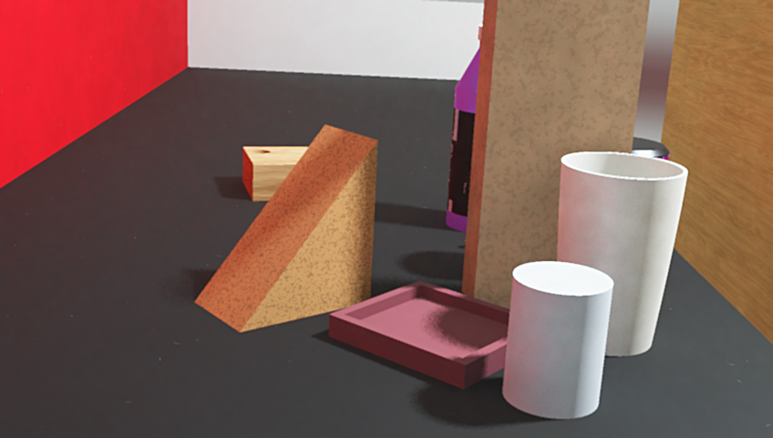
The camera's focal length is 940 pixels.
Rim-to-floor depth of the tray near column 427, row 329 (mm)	9
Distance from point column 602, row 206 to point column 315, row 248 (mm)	197
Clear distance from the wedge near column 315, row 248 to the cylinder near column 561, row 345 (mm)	152
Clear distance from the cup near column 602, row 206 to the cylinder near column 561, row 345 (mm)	44
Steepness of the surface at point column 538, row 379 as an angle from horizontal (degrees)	90
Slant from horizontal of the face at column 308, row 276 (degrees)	90
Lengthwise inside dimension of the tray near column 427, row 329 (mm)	97
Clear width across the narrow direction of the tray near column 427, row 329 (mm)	85
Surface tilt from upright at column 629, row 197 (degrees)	2
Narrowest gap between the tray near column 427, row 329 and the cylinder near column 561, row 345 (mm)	14
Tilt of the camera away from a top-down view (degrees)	74
